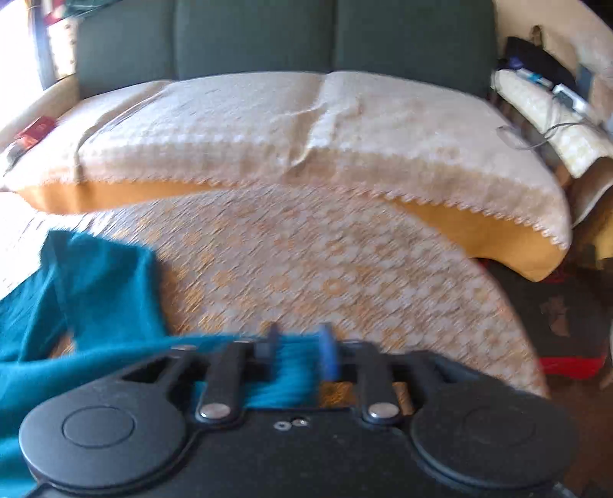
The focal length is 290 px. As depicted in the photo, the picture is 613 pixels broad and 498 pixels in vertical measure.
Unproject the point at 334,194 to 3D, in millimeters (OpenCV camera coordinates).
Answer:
(33, -75, 300)

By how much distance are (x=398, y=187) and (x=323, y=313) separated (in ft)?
1.278

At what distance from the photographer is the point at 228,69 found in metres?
0.842

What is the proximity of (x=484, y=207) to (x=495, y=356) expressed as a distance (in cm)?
44.6

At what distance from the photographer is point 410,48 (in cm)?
71.5

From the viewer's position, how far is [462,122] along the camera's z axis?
545 mm

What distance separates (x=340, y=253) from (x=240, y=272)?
0.089m

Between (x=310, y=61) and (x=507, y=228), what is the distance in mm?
811

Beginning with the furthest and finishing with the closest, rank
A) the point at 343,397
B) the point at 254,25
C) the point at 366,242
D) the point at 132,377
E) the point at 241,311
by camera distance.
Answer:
the point at 254,25
the point at 366,242
the point at 241,311
the point at 343,397
the point at 132,377

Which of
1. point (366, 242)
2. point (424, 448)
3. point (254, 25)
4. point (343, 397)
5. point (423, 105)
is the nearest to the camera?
point (424, 448)

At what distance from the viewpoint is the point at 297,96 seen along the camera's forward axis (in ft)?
1.999

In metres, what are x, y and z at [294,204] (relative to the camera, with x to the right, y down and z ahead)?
(-0.009, -0.061, 0.290)

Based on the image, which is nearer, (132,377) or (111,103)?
(132,377)

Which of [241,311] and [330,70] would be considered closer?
[241,311]

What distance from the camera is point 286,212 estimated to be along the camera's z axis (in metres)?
0.283

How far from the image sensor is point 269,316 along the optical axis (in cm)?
21.4

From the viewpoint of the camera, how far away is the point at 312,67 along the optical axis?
0.818 meters

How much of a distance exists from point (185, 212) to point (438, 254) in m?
0.264

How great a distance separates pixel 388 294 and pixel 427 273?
0.150ft

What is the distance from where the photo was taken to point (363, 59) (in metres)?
0.772

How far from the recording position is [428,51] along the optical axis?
2.318 feet

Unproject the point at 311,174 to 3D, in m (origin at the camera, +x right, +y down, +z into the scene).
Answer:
(0.014, -0.170, 0.522)

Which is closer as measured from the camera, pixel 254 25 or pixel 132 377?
pixel 132 377
